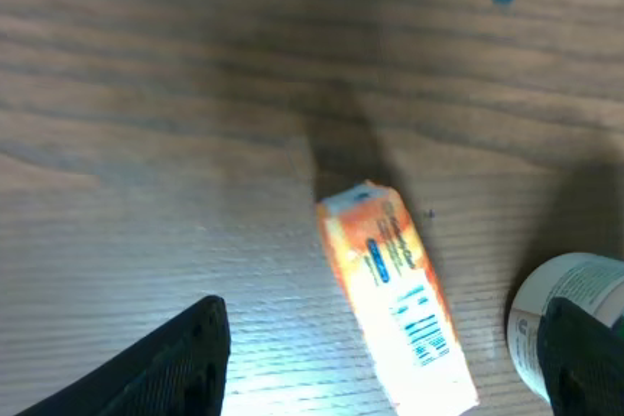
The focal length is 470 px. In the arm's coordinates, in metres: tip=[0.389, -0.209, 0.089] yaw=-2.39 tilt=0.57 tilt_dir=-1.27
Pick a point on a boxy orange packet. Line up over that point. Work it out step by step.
Boxy orange packet: at (374, 250)
Spot straight below the gripper: (314, 253)
Gap right in the picture ≈ 0.011 m
Gap up in the picture ≈ 0.009 m
Picture right, in the arm's axes = (cos(yaw), sin(yaw)) = (cos(-2.39), sin(-2.39)) = (-0.731, -0.683)
Picture up, in the arm's axes = (-sin(yaw), cos(yaw)) = (0.683, -0.731)
Move = gap right × picture right + gap up × picture up = 0.011 × (-0.731, -0.683) + 0.009 × (0.683, -0.731) = (-0.002, -0.014) m
Goal = tip + move = (0.389, -0.209) + (-0.002, -0.014) = (0.387, -0.223) m
Distance to move = √((-0.002)² + (-0.014)²) = 0.014 m
Already lined up (within 0.02 m)? 0.014 < 0.02, so yes
